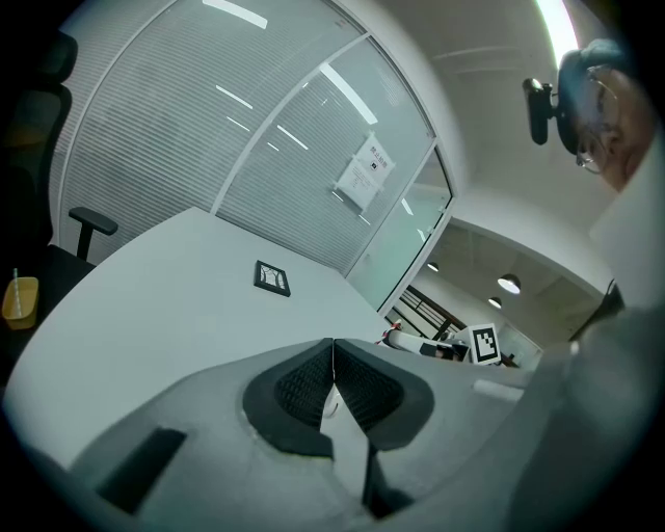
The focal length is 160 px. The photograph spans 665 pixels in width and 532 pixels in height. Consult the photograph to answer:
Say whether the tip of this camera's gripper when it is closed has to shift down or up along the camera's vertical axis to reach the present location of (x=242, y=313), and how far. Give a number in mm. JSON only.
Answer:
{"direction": "down", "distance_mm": 53}

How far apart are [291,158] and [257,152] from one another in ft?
0.621

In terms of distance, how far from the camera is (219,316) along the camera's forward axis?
0.252 m

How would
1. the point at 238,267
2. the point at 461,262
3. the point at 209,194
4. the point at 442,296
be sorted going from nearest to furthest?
the point at 238,267 < the point at 209,194 < the point at 461,262 < the point at 442,296

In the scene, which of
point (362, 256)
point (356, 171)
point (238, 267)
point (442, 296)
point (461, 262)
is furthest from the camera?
point (442, 296)

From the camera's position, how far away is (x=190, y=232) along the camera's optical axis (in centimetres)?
41.2

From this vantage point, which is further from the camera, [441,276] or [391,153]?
[441,276]

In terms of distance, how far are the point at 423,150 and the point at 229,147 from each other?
1.527m

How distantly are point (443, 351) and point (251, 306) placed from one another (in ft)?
1.275

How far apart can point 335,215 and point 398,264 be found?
3.818 ft

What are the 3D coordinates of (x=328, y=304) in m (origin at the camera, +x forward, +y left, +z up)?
(0.581, 0.017, -0.159)

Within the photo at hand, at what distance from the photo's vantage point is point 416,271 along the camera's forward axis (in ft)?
6.410

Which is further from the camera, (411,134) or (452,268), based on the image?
(452,268)

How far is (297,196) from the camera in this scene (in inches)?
34.99

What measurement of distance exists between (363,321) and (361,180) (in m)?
0.907

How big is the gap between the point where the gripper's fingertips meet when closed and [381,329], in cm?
62.7

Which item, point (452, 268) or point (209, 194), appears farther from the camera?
point (452, 268)

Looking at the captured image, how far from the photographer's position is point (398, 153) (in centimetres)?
104.5

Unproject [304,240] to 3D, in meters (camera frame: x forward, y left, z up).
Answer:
(1.048, 0.194, 0.154)

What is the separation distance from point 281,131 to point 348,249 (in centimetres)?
93.8

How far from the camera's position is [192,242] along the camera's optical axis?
37.9 cm

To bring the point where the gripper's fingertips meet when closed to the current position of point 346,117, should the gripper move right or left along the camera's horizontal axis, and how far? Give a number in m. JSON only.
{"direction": "right", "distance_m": 0.073}

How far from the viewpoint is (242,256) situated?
51.2 centimetres

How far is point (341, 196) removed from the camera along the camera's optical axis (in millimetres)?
1017

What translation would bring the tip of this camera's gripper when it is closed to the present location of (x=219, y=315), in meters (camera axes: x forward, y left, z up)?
(0.144, 0.225, -0.047)

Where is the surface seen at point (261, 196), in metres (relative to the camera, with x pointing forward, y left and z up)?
(0.789, 0.401, 0.369)

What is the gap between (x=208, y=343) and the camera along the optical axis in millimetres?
193
